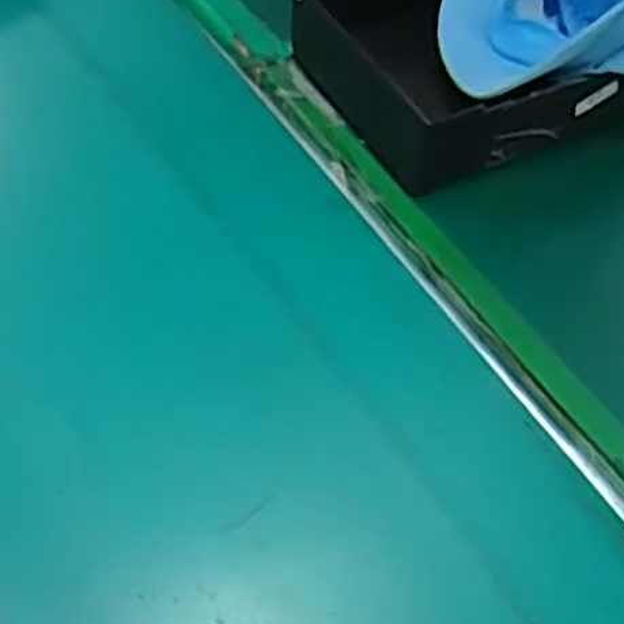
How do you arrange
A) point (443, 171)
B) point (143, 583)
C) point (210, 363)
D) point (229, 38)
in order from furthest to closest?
point (229, 38), point (443, 171), point (210, 363), point (143, 583)

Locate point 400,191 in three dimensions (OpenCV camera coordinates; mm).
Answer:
(54, -72, 551)

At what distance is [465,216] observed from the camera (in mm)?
536

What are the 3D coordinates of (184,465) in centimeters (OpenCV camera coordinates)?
(-6.7, 8.1, 44.9)

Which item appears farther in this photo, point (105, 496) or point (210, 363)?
point (210, 363)

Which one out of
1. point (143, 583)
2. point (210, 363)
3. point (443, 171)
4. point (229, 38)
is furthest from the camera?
point (229, 38)

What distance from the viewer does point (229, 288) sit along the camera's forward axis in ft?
1.72

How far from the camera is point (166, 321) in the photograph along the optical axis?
50.7cm

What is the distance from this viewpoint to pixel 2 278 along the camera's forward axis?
521 millimetres

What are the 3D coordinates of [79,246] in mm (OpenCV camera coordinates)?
(-142, -38, 541)

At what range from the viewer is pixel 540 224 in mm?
532

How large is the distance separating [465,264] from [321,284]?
0.276 feet

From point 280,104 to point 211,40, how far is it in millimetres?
83

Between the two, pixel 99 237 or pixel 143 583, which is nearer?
pixel 143 583

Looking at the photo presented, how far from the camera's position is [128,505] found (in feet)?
1.42

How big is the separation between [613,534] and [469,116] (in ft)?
0.81

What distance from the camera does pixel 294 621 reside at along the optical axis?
0.40m

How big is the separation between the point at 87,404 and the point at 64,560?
90 mm

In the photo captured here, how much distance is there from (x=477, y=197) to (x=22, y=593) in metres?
0.34

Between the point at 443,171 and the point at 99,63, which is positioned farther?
the point at 99,63

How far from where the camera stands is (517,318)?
19.21 inches

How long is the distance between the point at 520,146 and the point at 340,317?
162 millimetres

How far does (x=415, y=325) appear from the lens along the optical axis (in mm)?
503
